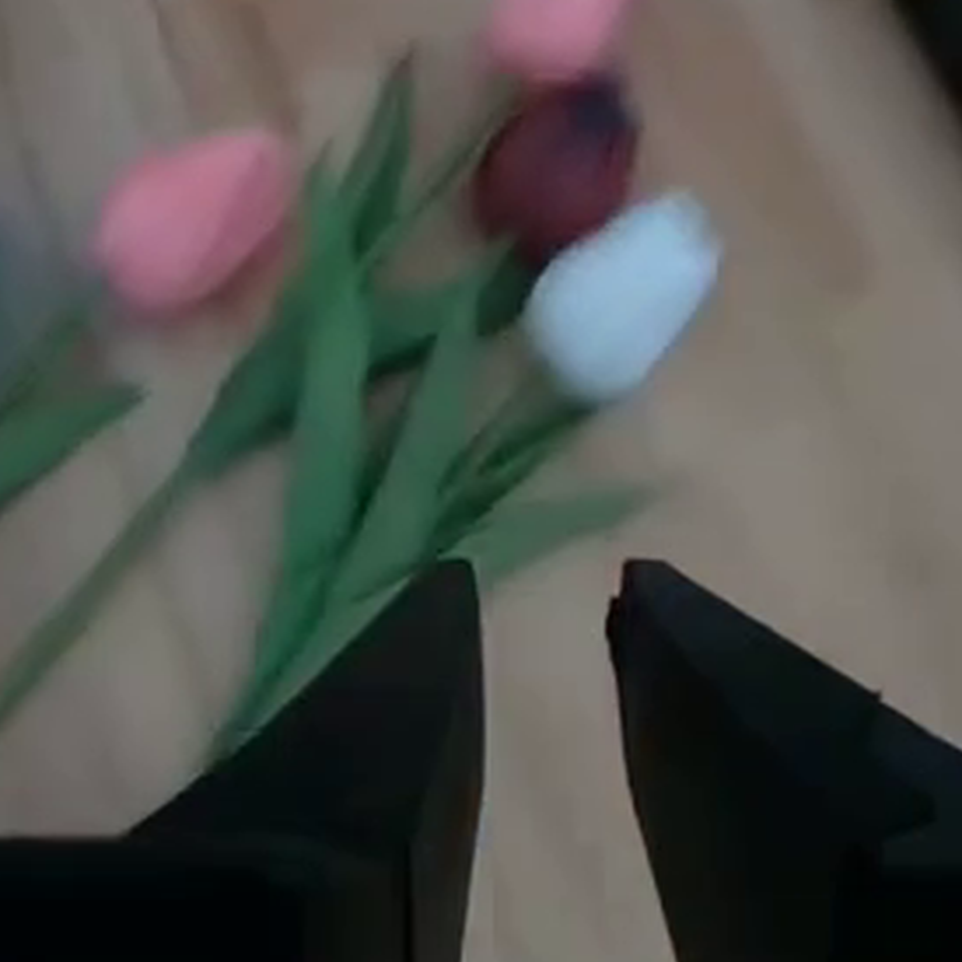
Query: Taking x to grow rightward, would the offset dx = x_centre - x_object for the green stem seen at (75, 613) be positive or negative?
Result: Positive.
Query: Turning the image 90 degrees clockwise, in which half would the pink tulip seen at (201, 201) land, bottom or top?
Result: Top.
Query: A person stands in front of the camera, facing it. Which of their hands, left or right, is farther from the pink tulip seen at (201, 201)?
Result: Left.
